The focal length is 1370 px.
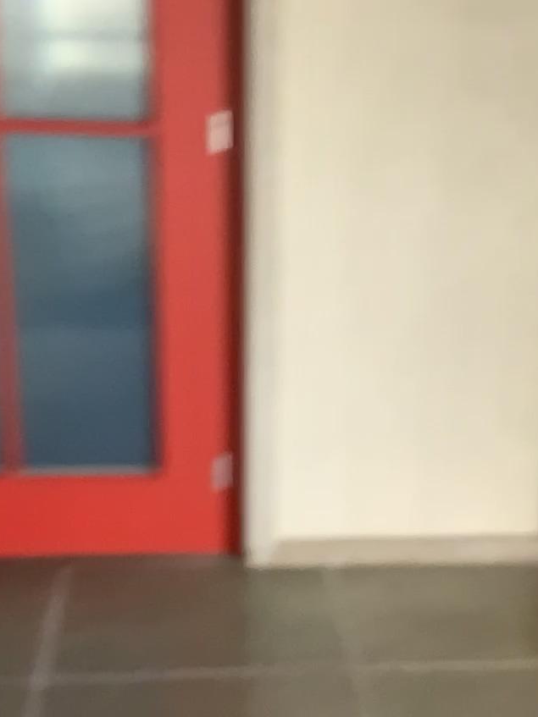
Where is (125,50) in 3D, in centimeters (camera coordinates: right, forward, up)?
(-34, 341, 73)

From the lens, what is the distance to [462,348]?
3541mm

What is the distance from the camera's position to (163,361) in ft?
11.7

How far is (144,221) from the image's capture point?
3.48 metres

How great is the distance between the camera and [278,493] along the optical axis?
359 cm

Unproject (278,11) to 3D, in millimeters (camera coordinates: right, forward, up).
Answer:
(25, 3320, 806)

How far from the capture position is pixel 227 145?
346 cm

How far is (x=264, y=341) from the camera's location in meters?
3.49

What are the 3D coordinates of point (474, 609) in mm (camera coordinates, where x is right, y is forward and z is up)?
(508, 3338, -617)

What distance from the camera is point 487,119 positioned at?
341 cm

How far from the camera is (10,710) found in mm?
2839

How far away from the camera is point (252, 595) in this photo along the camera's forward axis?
3410 mm
